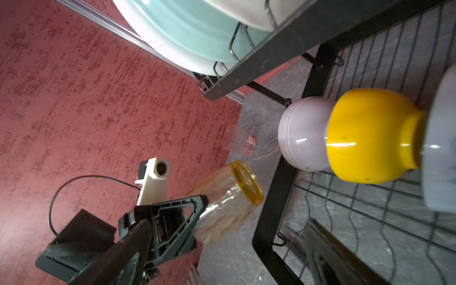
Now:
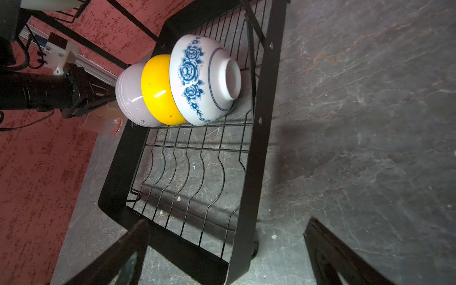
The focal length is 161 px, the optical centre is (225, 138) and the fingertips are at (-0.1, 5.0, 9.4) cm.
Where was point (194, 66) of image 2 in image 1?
out of view
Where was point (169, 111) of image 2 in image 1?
[367, 175]
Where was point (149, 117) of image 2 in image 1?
[316, 166]
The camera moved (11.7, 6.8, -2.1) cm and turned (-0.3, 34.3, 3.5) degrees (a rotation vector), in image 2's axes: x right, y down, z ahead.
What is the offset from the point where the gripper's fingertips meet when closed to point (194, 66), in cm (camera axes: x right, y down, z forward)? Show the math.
Match in image 1: out of view, so can't triangulate
Depth by eye: about 18.1 cm
Right of the camera: about -3.5 cm
Down from the camera: about -7.7 cm
From the fingertips = (right, down, depth) - fingertips = (-3.5, -7.7, 18.1) - (-0.1, 5.0, 9.4) = (-3.4, -12.7, 8.7) cm
Between the fingers? no
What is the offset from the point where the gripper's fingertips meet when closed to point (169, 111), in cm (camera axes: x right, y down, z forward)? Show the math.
Match in image 1: (367, 175)
Lens distortion: small
With the camera's turn undone = (367, 175) rotated by (0.3, -34.3, -3.5) degrees = (246, 161)
Parallax in x = 246 - 169 = 77 px
Pixels from centre = 246 - 225 = 21 px
Depth = (focal length * move right - pixels from centre * move ahead) / parallax = (161 * 11.7 - 21 * (-2.1)) / 77 = (1883.7 - (-44.1)) / 77 = 1927.8 / 77 = 25.0 cm
Right of the camera: about -8.7 cm
Down from the camera: about -4.0 cm
From the fingertips = (right, down, depth) - fingertips = (-8.7, -4.0, 25.0) - (-0.1, 5.0, 9.4) = (-8.6, -9.0, 15.6) cm
Between the fingers? no
